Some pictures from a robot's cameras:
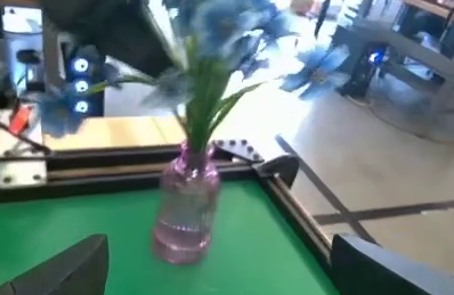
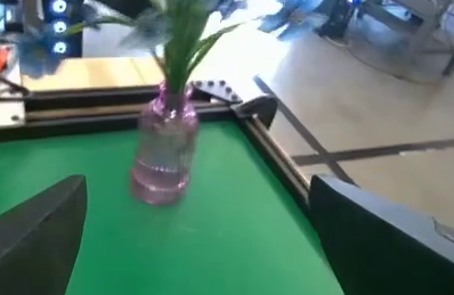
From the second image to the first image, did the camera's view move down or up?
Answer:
Up.
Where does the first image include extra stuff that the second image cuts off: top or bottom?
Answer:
Top.
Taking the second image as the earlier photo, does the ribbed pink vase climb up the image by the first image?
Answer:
No.
